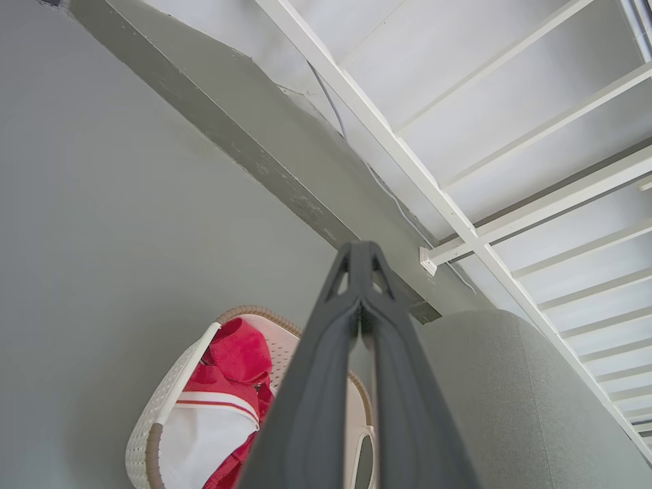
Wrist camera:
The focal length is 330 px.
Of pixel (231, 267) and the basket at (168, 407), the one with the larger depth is pixel (231, 267).
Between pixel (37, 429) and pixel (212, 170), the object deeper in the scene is pixel (212, 170).
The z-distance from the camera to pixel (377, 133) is 0.747m.
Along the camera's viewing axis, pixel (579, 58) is 0.765m out.
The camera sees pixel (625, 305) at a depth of 1.054m.
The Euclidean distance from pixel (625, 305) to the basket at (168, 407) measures 1.385m.
